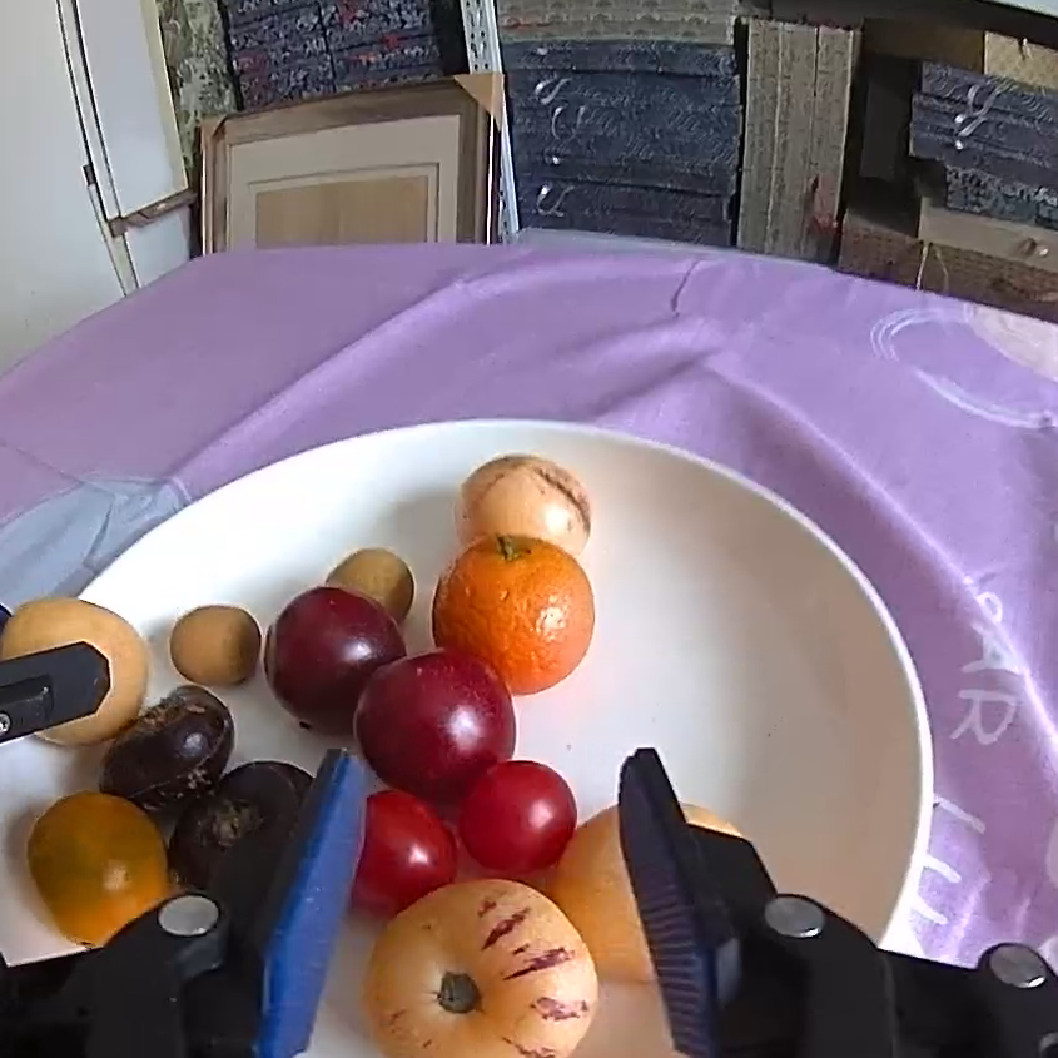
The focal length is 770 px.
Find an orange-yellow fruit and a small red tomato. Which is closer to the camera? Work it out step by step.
Orange-yellow fruit: pixel (513, 600), depth ≈ 20.3 cm
Small red tomato: pixel (513, 820), depth ≈ 16.6 cm
Comparison: 16.6 < 20.3
Closer to the camera: small red tomato
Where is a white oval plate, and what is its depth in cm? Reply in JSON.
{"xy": [744, 651], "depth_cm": 22.0}
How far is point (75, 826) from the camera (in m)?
0.156
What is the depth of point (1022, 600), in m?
0.234
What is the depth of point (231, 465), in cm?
35.6
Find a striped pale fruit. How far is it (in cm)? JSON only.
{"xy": [591, 878], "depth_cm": 15.1}
